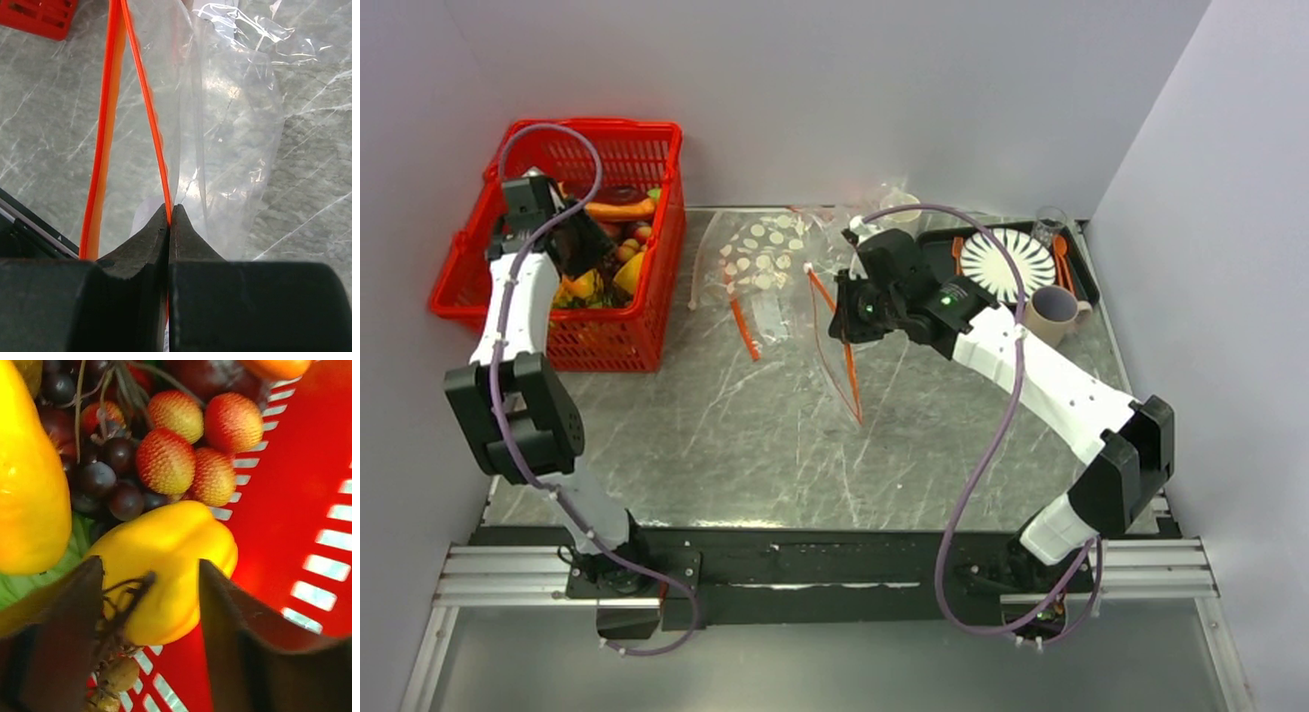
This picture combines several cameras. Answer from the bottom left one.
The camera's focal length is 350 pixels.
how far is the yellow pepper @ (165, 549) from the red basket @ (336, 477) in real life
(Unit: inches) 4.1 in
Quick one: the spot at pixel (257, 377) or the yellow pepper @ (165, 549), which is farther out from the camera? The spot at pixel (257, 377)
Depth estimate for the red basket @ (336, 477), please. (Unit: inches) 7.9 in
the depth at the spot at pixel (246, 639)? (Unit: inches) 2.7 in
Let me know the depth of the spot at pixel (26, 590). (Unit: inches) 8.4 in
